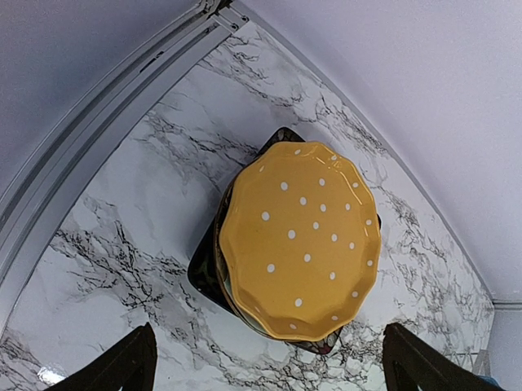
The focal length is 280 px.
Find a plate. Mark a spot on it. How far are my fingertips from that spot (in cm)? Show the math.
Where the fingertips would meet: at (268, 344), depth ~ 9.3 cm
Plate: at (299, 236), depth ~ 26.2 cm
Ahead = object depth - fingertip depth = 26.2 - 9.3 = 16.9 cm
Right of the fingertips ~ 3.1 cm
Down from the fingertips ~ -1.9 cm
Total distance = sqrt(ahead**2 + right**2 + down**2) = sqrt(16.9**2 + 3.1**2 + (-1.9)**2) = 17.3 cm
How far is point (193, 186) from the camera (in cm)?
25.7
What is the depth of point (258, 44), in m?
0.33
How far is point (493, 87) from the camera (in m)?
0.27
